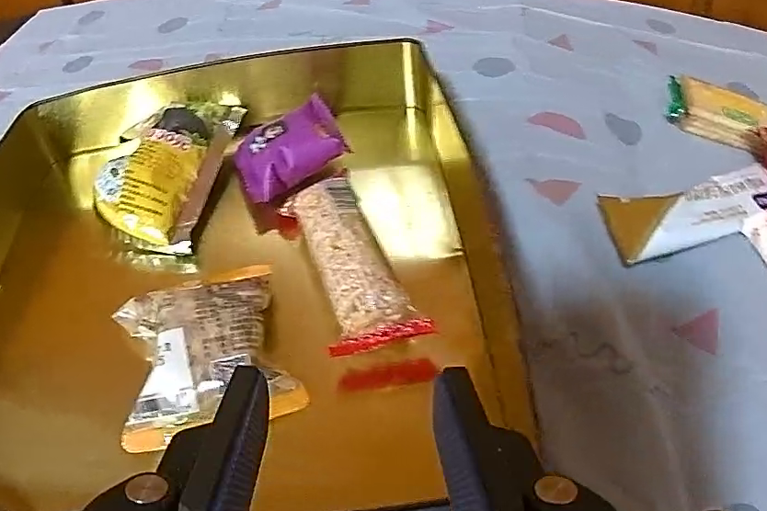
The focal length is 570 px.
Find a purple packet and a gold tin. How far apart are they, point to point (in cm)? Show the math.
Purple packet: pixel (278, 155), depth ≈ 30.1 cm
Gold tin: pixel (12, 379), depth ≈ 24.1 cm
Offset in the image plane ≈ 17.4 cm
Depth offset = 30.1 - 24.1 = 6.0 cm
Straight-line distance = √(offset in the image plane² + depth offset²) = √(17.4² + 6.0²) = 18.4 cm
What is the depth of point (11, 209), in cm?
31.5
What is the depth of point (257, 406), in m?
0.103
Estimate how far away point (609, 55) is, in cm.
39.7
